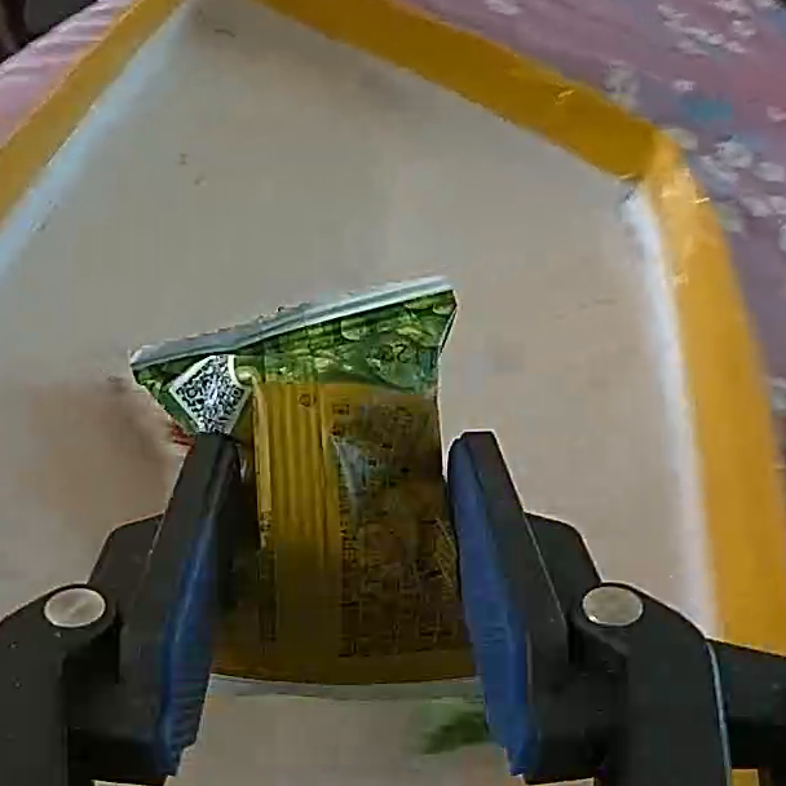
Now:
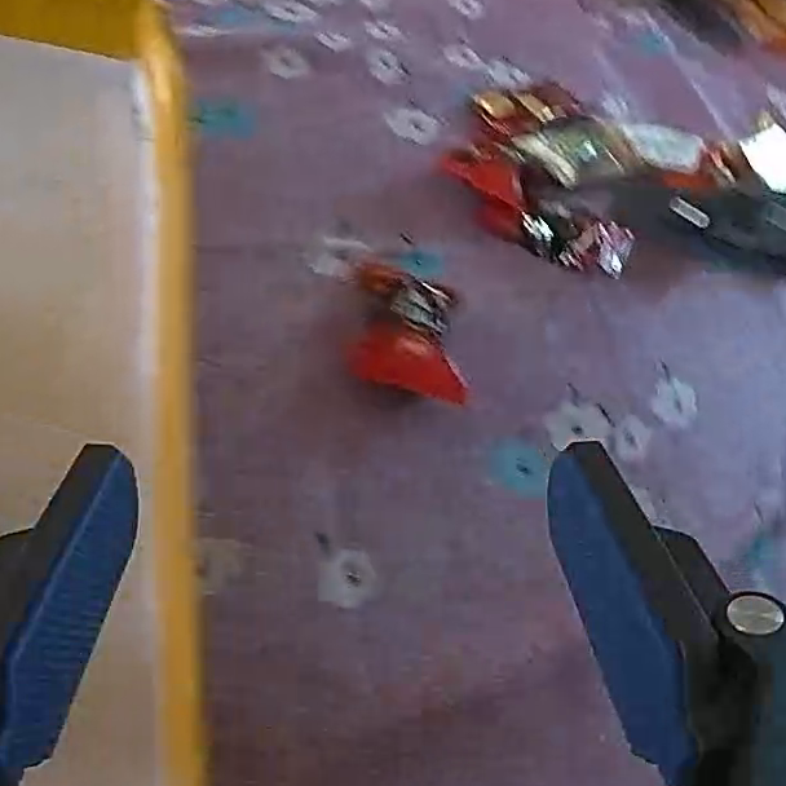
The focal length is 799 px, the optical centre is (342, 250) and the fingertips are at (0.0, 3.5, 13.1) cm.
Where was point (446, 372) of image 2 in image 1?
out of view
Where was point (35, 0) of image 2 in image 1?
[570, 108]
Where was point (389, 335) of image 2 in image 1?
out of view
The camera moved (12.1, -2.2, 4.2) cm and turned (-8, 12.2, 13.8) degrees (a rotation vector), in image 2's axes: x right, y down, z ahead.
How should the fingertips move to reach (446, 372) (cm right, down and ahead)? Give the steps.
In image 1: out of view, so can't triangulate
Estimated depth ≈ 24.1 cm
Right of the camera = (x - centre x) · depth / focal length = (446 - 342) · 24.1 / 799 = 3.1 cm
Down from the camera = (y - centre y) · depth / focal length = (372 - 250) · 24.1 / 799 = 3.7 cm
From the fingertips = (right, down, depth) - fingertips = (3.1, 3.7, 24.1) - (0.0, 3.5, 13.1) = (3.1, 0.2, 11.0) cm
Between the fingers? no
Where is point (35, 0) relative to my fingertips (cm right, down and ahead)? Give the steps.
In image 1: (570, 108)
Lens distortion: too large to triangulate
Estimated depth ≈ 28.2 cm
Right of the camera ≈ -11.9 cm
Down from the camera ≈ -9.7 cm
From the fingertips = (right, down, depth) - fingertips = (-11.9, -9.7, 28.2) - (0.0, 3.5, 13.1) = (-11.9, -13.2, 15.1) cm
Between the fingers? no
